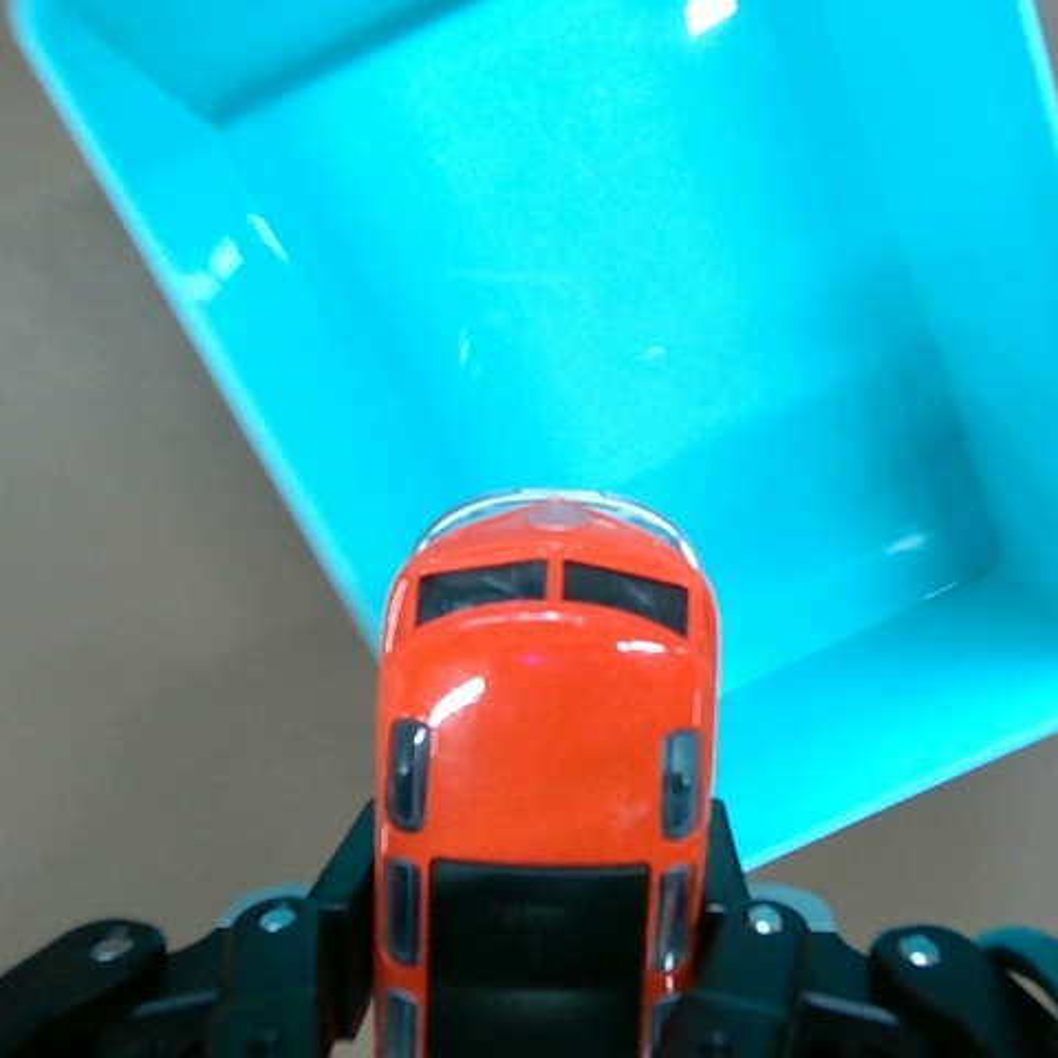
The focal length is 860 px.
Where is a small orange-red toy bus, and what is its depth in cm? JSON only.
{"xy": [547, 662], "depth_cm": 10.8}
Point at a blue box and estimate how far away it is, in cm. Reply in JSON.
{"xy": [748, 270], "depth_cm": 33.2}
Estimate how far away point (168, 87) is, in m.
0.279
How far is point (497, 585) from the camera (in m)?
0.114
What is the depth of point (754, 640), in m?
0.377
